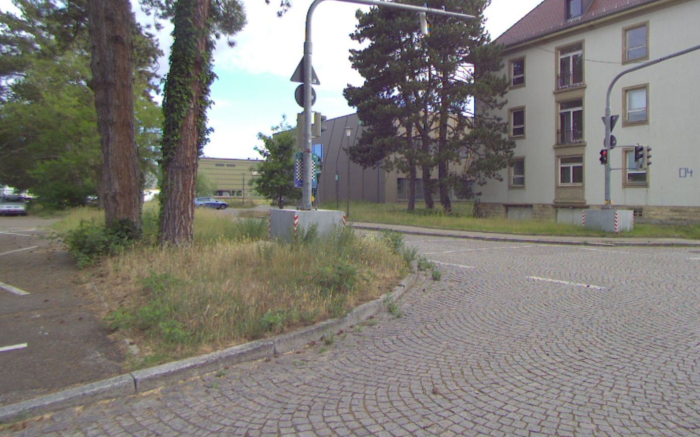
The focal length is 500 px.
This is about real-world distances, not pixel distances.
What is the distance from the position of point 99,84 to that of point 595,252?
40.7 ft

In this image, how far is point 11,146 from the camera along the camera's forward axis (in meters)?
38.4

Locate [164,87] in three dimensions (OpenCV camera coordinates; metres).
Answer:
(-3.76, -2.56, 10.01)

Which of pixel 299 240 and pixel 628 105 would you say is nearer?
pixel 299 240

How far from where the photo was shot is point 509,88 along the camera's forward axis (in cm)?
3555

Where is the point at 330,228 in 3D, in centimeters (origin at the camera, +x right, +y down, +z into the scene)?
(-39, 19, 1013)

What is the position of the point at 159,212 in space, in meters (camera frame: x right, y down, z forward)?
(-3.86, -0.13, 10.20)

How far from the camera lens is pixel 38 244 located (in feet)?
39.7

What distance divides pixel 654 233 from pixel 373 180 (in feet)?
107

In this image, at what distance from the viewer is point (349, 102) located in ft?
121

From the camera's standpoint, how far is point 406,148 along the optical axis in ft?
102

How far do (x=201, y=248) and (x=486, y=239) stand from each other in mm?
9778

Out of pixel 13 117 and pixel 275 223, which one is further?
pixel 13 117

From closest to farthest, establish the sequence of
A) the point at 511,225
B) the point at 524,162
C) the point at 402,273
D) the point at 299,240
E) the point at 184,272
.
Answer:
the point at 184,272, the point at 402,273, the point at 299,240, the point at 511,225, the point at 524,162

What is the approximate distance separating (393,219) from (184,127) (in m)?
17.0

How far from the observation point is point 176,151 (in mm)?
10095

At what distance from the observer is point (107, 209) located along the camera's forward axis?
10.5 m

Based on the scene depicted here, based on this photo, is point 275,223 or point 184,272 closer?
point 184,272

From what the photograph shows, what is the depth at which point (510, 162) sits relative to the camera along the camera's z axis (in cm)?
3598

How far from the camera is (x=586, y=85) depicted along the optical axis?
100 feet

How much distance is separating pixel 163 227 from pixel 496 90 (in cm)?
3173

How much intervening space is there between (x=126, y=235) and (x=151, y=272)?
10.5 feet

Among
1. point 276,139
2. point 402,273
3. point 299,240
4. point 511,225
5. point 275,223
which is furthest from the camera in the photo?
point 276,139
